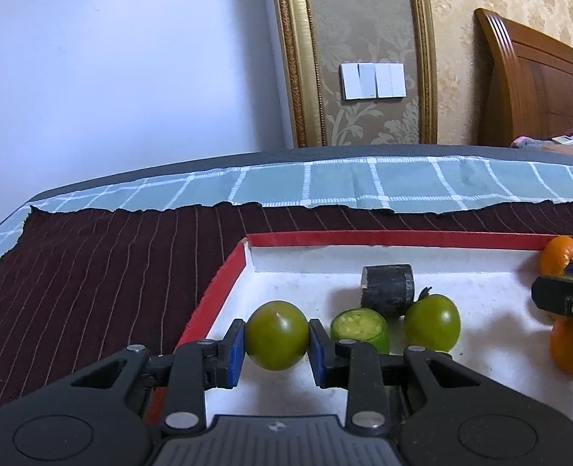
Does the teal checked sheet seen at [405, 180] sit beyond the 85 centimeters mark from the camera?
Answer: Nope.
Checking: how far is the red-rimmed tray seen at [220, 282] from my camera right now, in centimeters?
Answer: 19.6 centimeters.
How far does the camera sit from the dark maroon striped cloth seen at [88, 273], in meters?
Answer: 0.278 meters.
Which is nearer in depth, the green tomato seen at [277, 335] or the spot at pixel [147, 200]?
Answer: The green tomato seen at [277, 335].
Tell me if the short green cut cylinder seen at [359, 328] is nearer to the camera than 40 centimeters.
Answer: Yep.
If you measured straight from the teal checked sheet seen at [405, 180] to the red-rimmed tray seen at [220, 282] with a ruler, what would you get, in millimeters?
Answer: 285 millimeters.
